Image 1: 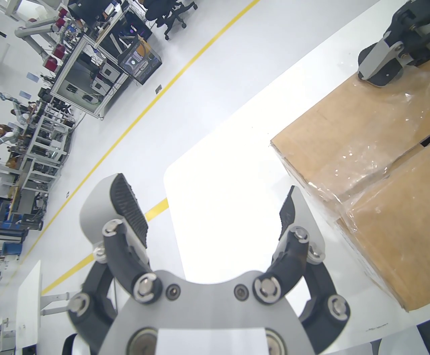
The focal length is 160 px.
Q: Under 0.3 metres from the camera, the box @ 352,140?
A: yes
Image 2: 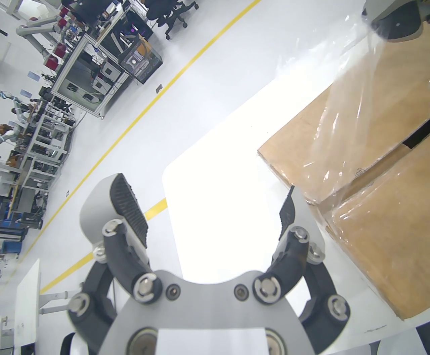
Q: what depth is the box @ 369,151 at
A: ~0.17 metres
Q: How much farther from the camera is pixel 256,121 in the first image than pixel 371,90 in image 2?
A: 0.28 metres
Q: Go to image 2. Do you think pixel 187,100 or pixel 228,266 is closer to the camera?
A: pixel 228,266
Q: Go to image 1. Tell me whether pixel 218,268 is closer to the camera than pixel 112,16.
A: yes
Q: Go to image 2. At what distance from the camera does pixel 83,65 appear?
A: ~2.64 metres
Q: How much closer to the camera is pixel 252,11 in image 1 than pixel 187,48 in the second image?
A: 0.48 metres
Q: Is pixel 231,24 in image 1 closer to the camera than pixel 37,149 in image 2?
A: yes
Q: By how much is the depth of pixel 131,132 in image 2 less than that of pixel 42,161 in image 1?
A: 1.39 metres
